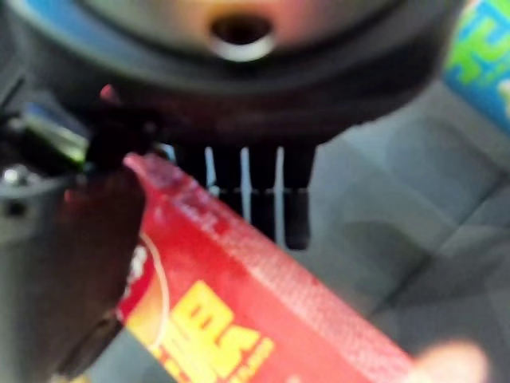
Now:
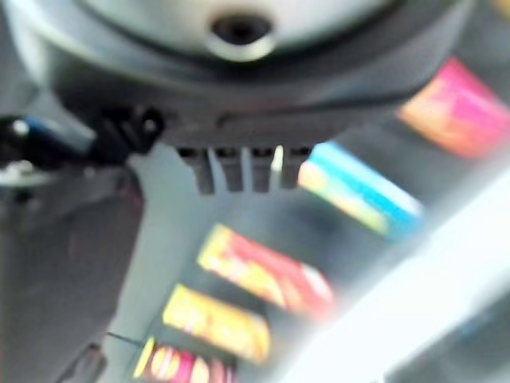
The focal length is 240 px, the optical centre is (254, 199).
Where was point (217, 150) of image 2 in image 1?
on the gripper
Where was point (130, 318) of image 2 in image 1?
out of view
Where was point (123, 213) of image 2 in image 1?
on the gripper
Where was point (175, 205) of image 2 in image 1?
hidden
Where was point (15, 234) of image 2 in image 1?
on the gripper
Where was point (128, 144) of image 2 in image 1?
on the gripper
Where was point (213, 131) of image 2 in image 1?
on the gripper
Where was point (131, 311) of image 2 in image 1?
out of view
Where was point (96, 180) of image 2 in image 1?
on the gripper
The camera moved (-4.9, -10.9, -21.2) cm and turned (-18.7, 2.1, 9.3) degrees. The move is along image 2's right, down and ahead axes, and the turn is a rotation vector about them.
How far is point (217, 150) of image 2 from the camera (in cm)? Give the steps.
Match in image 1: it moves with the camera, so can't triangulate
Depth by eye: about 9.4 cm
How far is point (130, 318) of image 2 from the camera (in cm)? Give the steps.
Match in image 1: out of view, so can't triangulate
Depth by eye: about 54.0 cm
